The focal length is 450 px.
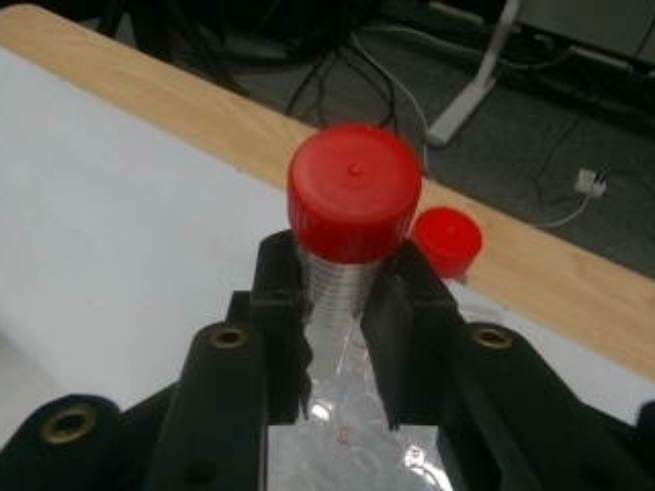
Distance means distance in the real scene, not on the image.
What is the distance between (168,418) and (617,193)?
151.4cm

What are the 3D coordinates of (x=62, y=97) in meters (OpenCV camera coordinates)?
(-0.225, -0.126, 0.358)

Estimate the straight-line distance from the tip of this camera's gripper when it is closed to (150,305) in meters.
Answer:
0.17

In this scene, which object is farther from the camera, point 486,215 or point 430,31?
point 430,31

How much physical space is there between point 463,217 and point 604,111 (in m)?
1.74

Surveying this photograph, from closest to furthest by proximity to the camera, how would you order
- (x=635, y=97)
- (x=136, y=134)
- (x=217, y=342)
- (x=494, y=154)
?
(x=217, y=342) → (x=136, y=134) → (x=494, y=154) → (x=635, y=97)

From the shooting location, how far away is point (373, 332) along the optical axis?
0.09 m

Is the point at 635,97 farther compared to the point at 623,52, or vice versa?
the point at 635,97

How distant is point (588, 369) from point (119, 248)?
11.22 inches

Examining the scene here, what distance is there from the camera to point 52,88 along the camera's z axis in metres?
0.36

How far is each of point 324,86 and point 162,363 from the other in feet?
4.62

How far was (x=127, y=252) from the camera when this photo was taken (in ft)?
0.89

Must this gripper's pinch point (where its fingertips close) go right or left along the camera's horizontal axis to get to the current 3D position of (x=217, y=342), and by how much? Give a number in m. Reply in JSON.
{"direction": "left", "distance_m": 0.016}

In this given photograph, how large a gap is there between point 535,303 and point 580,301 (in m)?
0.03

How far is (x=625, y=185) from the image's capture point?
133.5 cm

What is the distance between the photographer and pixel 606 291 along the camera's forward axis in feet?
1.04

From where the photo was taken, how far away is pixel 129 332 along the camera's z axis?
0.782 ft

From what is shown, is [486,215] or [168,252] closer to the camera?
[168,252]

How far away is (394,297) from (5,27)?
22.68 inches

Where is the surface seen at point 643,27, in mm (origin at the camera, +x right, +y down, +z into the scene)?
(831, -577, 1244)

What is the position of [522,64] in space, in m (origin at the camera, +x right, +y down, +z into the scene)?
(0.689, -0.643, 1.633)

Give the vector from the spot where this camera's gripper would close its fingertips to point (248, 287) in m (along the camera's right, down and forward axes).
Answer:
(-0.047, 0.019, 0.151)

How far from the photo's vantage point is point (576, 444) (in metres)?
0.05

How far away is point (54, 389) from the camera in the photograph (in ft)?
0.70

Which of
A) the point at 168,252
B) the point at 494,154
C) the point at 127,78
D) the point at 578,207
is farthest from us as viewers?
the point at 494,154

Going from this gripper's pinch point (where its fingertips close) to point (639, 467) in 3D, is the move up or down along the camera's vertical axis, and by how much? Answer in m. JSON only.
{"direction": "down", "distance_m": 0.017}

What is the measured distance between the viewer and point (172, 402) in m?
0.06
